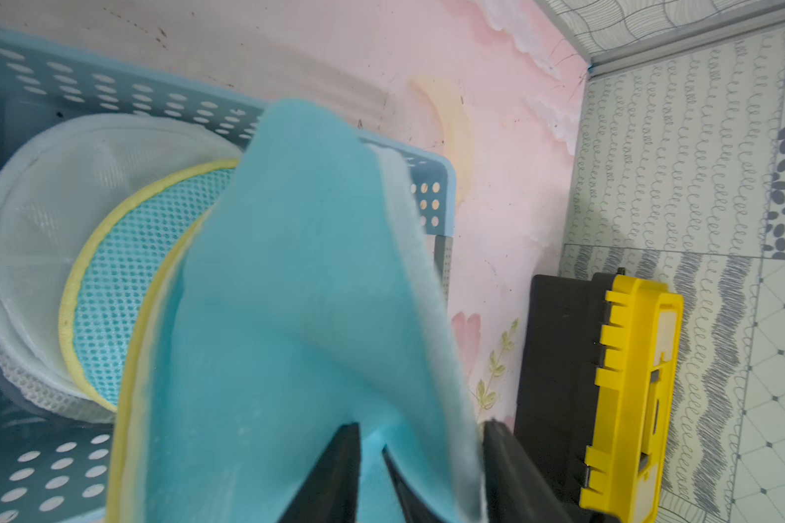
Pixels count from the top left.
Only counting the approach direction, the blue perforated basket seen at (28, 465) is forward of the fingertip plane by 0.05m.
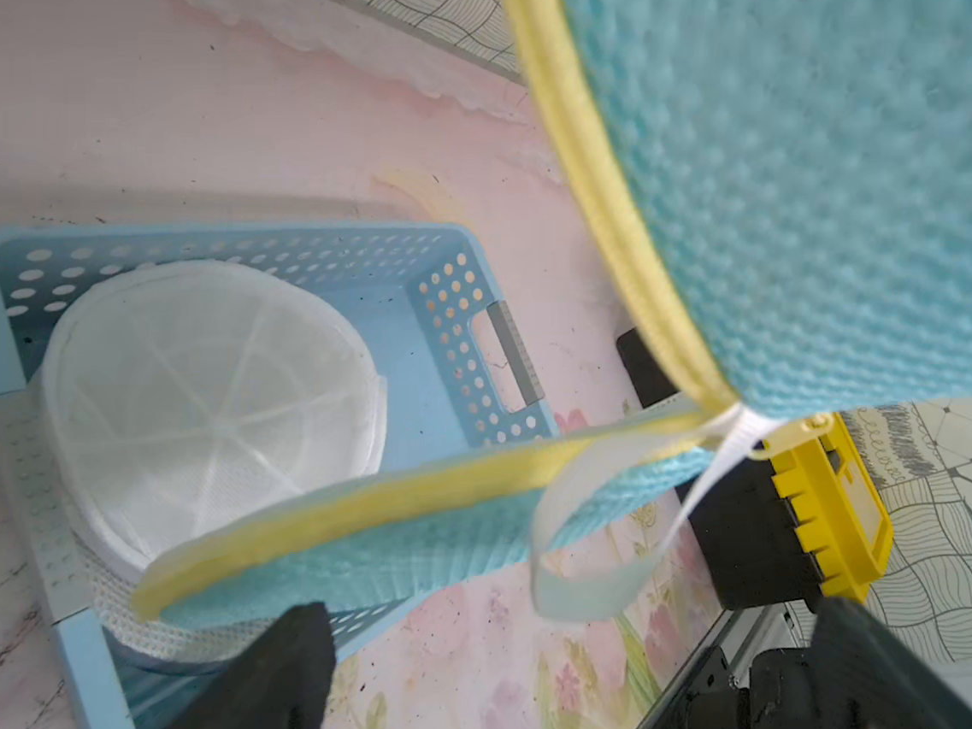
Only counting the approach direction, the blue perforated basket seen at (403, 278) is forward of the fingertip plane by 0.38m.
